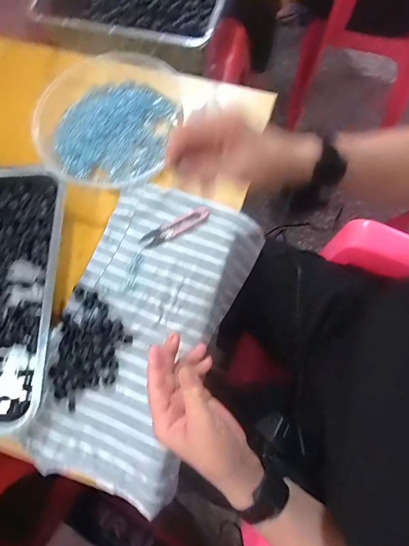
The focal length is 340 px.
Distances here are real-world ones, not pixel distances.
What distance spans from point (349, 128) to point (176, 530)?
1332mm

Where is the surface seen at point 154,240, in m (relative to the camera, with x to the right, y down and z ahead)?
(-0.070, -0.046, 0.473)

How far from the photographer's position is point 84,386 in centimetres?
42.2

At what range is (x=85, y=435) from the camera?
41.2 cm

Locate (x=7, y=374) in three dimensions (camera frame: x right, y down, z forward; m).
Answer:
(-0.256, 0.132, 0.439)

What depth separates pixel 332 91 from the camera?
1.14 meters

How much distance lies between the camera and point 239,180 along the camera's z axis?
321 millimetres

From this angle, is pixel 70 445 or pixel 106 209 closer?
pixel 70 445

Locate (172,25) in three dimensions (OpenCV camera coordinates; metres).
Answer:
(-0.055, -0.425, 0.582)

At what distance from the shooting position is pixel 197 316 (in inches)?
17.49

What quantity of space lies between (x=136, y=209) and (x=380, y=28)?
772 mm

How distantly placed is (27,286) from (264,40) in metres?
1.25

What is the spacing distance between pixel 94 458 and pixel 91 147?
42.3 centimetres

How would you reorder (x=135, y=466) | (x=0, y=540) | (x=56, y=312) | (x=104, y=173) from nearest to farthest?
(x=135, y=466), (x=56, y=312), (x=104, y=173), (x=0, y=540)

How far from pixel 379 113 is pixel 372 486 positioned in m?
1.22

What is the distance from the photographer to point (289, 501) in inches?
13.60

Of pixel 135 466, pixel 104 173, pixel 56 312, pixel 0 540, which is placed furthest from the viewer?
pixel 0 540

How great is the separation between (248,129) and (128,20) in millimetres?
426

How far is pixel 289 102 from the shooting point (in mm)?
1108

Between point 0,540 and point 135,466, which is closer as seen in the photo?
point 135,466

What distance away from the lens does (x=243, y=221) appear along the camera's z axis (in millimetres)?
487

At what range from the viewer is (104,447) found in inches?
15.99

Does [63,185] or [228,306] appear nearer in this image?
[63,185]
